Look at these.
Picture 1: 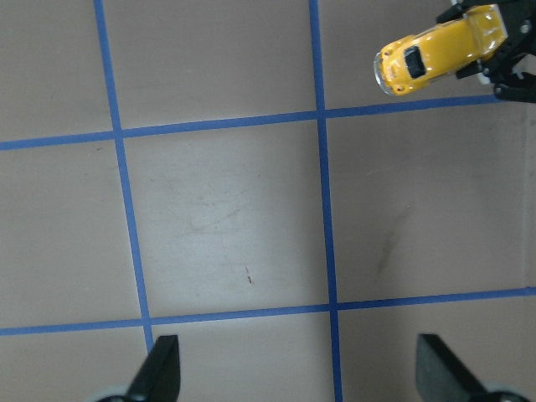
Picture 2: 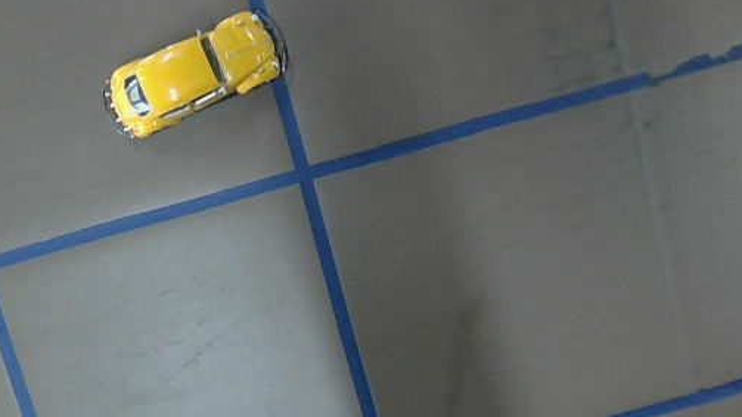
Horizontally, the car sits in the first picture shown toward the right.
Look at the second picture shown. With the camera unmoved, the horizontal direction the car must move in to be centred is right.
